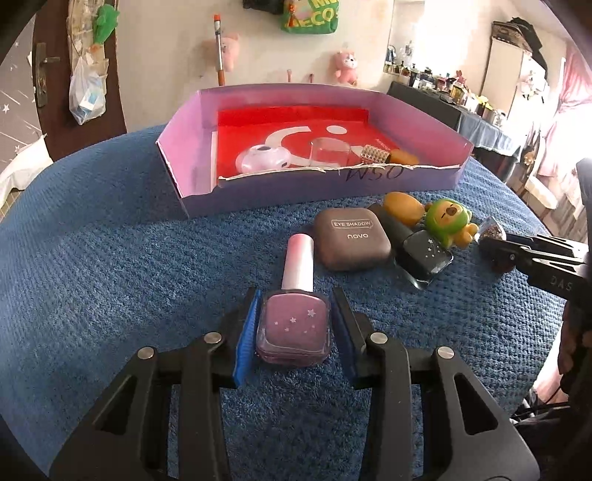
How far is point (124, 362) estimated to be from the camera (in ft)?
0.280

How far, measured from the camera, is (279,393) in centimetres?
9.0

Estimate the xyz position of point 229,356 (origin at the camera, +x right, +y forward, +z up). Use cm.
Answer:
(-2.2, 6.8, -4.1)

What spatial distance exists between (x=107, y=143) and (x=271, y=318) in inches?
17.87

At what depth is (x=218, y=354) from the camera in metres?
0.068

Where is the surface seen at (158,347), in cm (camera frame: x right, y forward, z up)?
(-7.3, 9.7, -6.0)

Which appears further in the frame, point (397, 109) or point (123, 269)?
point (397, 109)

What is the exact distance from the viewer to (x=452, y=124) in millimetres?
912

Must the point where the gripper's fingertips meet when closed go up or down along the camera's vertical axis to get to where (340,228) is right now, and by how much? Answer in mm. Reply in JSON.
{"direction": "up", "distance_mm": 40}

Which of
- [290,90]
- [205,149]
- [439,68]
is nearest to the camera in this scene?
[205,149]

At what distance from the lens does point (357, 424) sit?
0.256ft

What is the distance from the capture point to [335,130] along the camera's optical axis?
31.9cm

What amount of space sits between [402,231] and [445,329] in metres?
0.076

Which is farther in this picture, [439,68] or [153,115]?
[439,68]

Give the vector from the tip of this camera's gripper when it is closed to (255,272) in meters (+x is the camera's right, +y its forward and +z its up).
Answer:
(-0.024, 0.008, 0.013)

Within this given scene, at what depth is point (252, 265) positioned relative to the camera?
142 millimetres

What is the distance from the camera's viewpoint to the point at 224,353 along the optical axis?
0.069 meters

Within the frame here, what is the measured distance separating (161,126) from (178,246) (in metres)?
0.325

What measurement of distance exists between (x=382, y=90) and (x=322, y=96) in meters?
1.435

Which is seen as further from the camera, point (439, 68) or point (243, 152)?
point (439, 68)

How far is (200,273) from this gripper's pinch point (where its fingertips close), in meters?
0.060

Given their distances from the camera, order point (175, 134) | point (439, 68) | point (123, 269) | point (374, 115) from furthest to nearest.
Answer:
point (439, 68), point (374, 115), point (175, 134), point (123, 269)

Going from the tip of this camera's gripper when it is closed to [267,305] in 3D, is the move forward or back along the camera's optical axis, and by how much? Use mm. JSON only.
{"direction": "back", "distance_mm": 27}

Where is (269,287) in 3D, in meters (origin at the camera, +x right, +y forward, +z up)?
(-0.014, 0.131, -0.030)

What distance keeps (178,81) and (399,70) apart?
147.1 centimetres

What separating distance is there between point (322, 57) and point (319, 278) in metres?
1.478

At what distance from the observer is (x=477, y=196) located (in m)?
0.234
